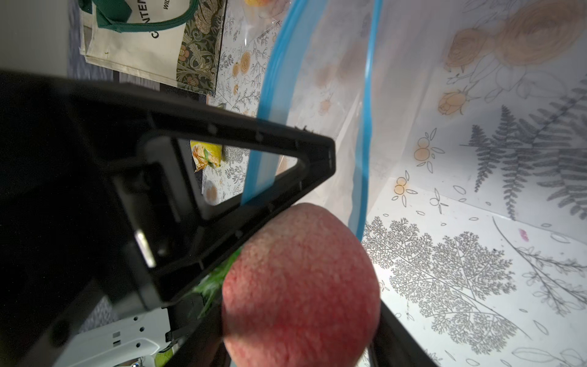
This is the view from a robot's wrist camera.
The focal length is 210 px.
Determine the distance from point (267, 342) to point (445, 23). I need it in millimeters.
~249mm.
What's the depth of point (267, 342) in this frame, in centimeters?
~6.5cm.
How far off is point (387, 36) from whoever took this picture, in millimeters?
~211mm.
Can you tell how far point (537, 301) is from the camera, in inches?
~5.6in.
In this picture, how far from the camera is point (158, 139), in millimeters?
~61mm.
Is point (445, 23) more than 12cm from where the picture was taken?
Yes.
